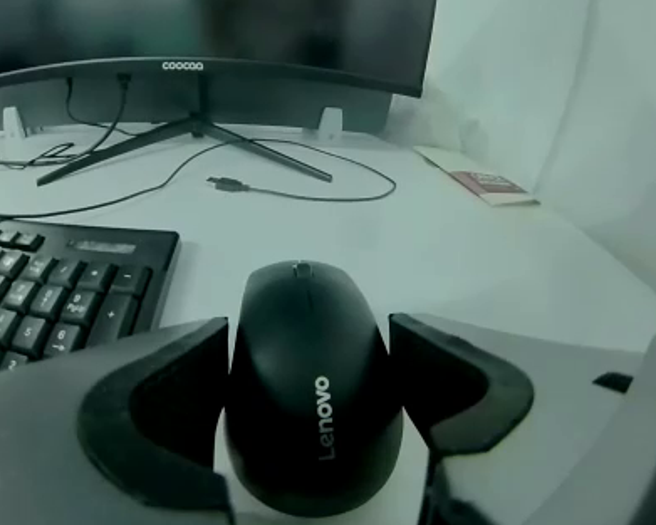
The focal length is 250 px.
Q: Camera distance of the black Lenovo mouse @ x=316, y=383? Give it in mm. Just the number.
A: 99
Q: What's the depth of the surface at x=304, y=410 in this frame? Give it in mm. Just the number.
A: 94
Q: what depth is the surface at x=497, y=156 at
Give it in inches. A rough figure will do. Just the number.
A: 17
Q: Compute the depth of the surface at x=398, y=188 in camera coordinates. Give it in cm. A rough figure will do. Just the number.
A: 30
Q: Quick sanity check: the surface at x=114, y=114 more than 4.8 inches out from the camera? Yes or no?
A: yes
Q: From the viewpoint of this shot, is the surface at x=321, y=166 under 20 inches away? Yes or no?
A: yes
